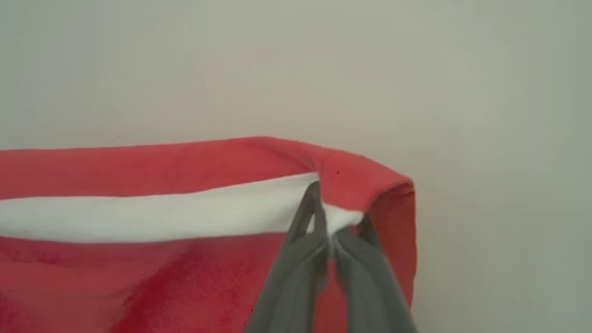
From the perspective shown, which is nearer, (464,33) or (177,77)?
(464,33)

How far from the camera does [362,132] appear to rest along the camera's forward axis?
0.21 metres

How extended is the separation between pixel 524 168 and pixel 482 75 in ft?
0.20

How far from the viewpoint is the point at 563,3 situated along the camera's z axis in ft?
0.51

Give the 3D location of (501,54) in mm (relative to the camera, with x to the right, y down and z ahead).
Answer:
(109, -60, 173)

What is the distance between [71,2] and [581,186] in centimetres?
33.5

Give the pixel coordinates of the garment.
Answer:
(66, 283)

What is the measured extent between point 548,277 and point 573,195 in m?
0.06

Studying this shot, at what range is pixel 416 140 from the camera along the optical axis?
20.4 cm

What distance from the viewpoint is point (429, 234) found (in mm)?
224

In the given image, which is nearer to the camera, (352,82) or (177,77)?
(352,82)

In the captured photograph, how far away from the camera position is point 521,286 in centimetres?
21.8

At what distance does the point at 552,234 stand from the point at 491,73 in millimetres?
111

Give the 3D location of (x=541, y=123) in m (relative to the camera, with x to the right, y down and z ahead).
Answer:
(0.137, -0.025, 0.178)

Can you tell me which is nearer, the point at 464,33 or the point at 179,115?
the point at 464,33

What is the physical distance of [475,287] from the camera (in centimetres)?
22.8

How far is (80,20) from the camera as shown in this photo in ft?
0.80

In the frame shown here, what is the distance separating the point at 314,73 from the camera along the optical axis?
20.9 cm
